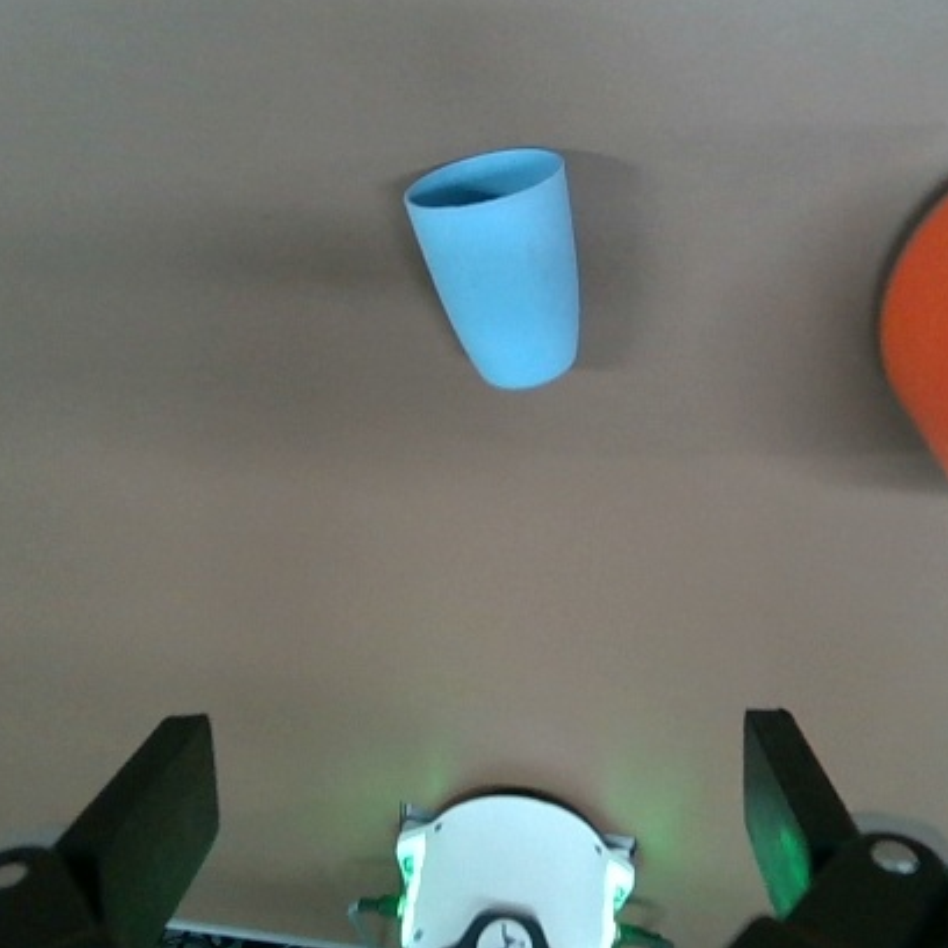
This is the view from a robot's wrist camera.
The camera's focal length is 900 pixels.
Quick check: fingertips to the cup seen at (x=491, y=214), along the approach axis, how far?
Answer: approximately 10.0 inches
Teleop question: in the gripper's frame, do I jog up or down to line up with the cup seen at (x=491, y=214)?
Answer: up
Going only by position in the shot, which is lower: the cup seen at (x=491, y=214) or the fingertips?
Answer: the fingertips
